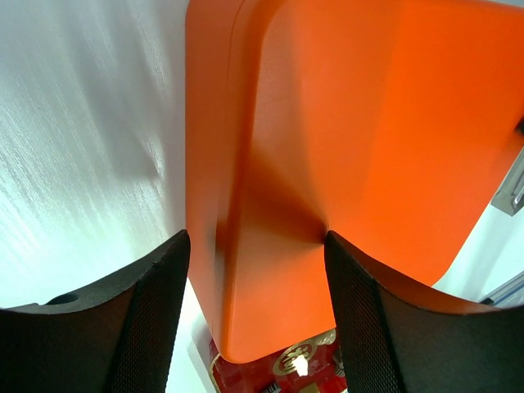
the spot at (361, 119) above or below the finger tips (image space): above
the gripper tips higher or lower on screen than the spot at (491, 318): higher
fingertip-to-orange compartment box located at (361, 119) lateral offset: right by 3.8 centimeters
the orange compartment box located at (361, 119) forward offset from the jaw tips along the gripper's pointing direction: 1.2 centimeters
